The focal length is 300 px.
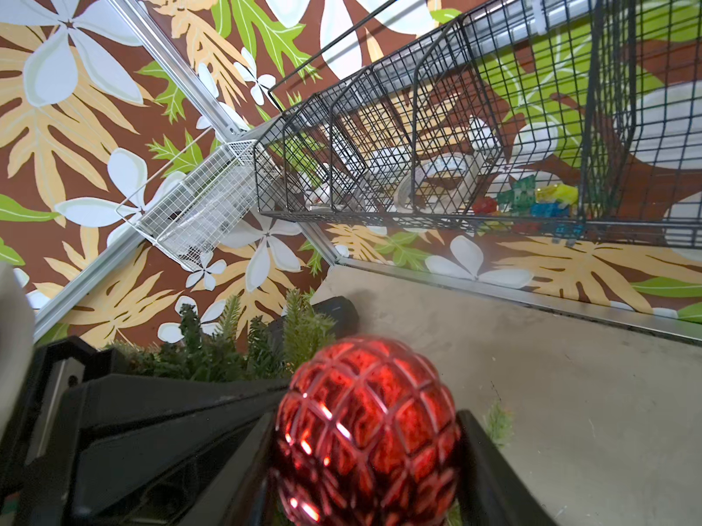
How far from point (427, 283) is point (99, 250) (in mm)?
663

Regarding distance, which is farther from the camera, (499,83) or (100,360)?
(499,83)

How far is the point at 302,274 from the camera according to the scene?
2.955 feet

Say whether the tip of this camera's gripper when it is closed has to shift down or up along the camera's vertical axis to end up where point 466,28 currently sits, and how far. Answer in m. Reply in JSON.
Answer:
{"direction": "up", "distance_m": 0.236}

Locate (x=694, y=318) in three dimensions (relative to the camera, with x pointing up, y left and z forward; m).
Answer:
(-0.065, -0.435, 0.356)

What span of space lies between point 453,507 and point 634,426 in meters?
0.397

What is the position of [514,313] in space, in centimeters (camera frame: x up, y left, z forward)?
(-7.8, -27.2, 48.0)

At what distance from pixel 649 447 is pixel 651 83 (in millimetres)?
338

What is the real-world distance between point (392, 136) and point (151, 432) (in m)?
0.411

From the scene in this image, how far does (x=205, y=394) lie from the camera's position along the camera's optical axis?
0.129 meters

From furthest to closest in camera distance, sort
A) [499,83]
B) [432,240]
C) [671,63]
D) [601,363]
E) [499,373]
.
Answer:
[432,240] → [499,373] → [601,363] → [499,83] → [671,63]

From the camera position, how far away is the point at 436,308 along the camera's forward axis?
57.8 centimetres

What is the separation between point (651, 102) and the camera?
9.21 inches

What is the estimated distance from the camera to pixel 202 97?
25.87 inches

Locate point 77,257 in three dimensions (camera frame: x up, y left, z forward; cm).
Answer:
(0.9, 51.5, 57.8)

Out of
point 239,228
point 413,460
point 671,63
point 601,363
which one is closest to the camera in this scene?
point 413,460

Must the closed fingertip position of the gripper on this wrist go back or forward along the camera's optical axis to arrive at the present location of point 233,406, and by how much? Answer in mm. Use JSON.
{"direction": "forward", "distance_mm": 33}

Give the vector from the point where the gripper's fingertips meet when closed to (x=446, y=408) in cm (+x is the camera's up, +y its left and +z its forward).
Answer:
(1.4, -2.1, -1.8)

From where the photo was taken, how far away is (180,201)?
2.140 ft

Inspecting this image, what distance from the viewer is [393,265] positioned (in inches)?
30.17

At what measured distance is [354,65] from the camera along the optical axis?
0.380 m

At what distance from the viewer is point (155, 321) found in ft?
2.199

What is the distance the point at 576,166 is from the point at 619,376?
0.250 meters

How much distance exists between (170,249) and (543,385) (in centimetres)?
61.2

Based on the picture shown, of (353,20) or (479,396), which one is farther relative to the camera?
(479,396)

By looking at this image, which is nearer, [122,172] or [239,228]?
[122,172]

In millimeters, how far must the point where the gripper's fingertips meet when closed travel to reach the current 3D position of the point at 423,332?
489
